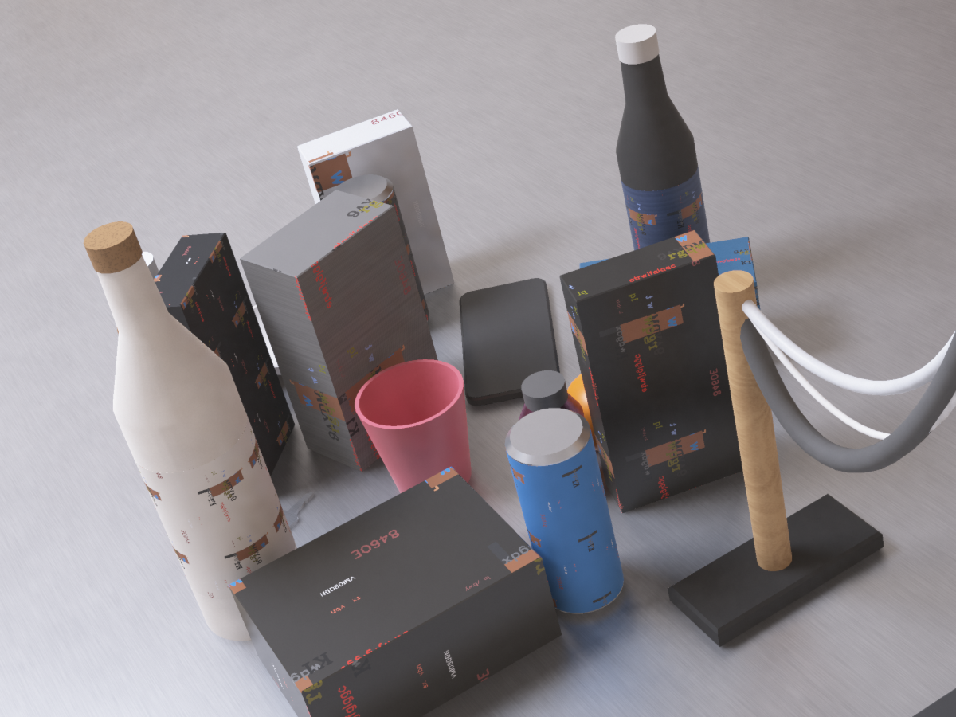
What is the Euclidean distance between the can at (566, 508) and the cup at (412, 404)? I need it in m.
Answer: Approximately 0.23 m.
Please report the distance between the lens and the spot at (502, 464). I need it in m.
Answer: Approximately 1.17 m.
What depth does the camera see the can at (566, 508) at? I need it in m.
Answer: Approximately 0.97 m.
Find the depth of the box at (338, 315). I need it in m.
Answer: Approximately 1.13 m.
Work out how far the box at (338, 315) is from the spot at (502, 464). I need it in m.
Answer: Approximately 0.16 m.
